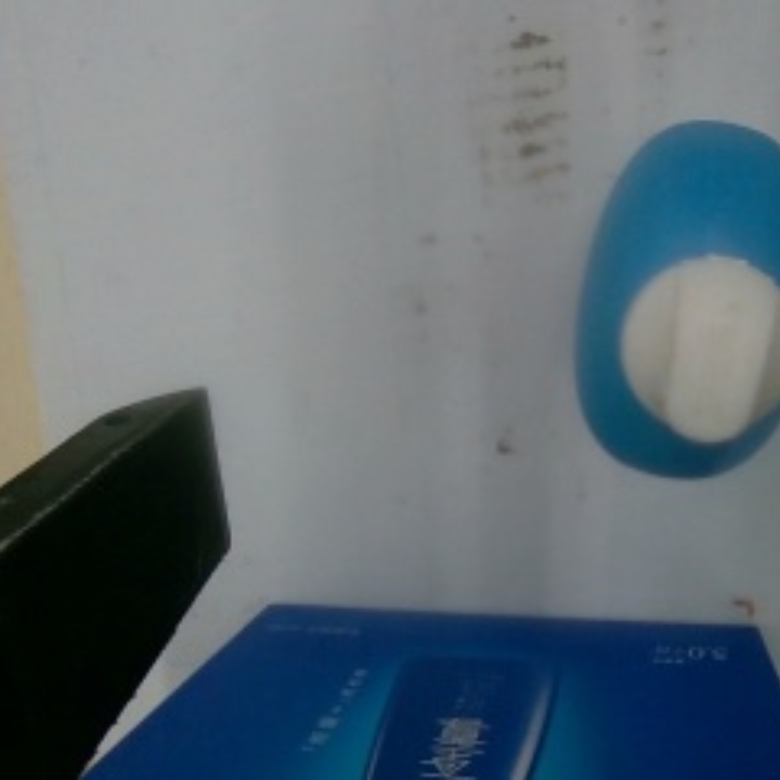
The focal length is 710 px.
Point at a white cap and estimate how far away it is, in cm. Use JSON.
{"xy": [710, 333], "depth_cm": 12.5}
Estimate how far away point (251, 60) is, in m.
0.321
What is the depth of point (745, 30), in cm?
29.0
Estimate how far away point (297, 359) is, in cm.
34.3
